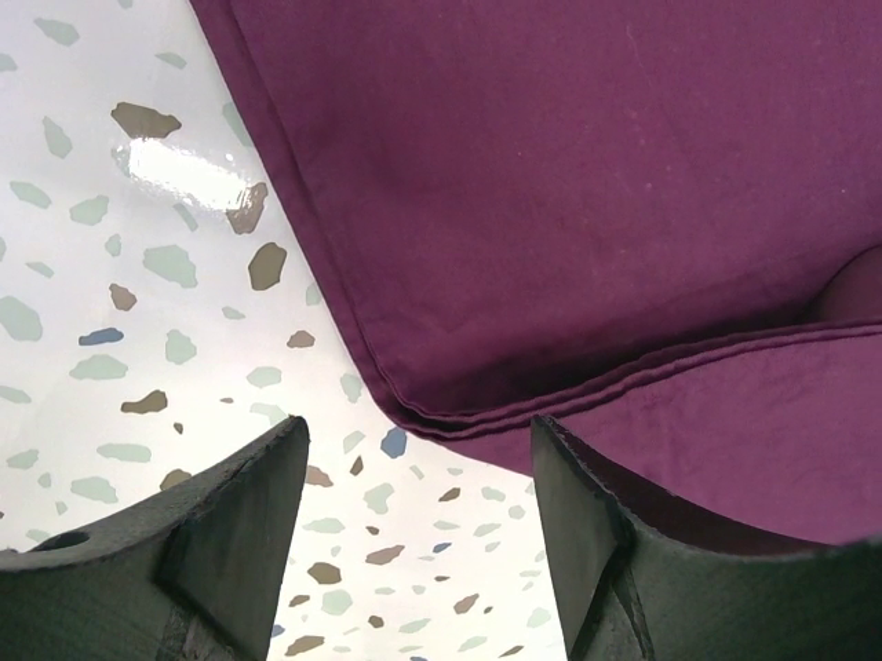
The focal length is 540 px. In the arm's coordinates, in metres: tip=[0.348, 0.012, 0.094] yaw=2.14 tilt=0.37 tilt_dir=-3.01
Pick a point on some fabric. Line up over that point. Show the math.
Fabric: pixel (538, 193)
Going straight down, the gripper lands at: (394, 298)
Gap right in the image ≈ 0.056 m
Gap up in the image ≈ 0.041 m
Image right, in the arm's axes = (cos(yaw), sin(yaw)) = (cos(2.14), sin(2.14)) = (-0.539, 0.842)
Image up, in the arm's axes = (-sin(yaw), cos(yaw)) = (-0.842, -0.539)
Move = gap right × image right + gap up × image up = 0.056 × (-0.539, 0.842) + 0.041 × (-0.842, -0.539) = (-0.065, 0.025) m
New position = tip + move = (0.348, 0.012) + (-0.065, 0.025) = (0.283, 0.037) m
Distance to move = √((-0.065)² + 0.025²) = 0.070 m
Lined up before the move (within 0.02 m)? 0.070 ≥ 0.02, so no
